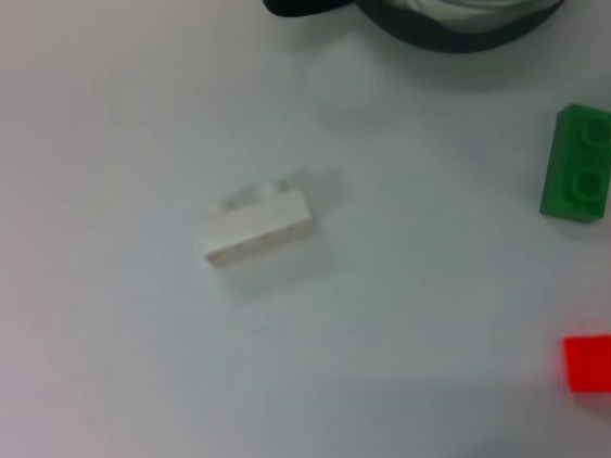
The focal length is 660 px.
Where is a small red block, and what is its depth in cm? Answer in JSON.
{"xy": [600, 363], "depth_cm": 18.7}
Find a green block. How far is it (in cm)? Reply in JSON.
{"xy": [582, 162], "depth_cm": 19.7}
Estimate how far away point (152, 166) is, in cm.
19.2
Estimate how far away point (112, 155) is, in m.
0.191
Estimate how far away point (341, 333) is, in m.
0.192
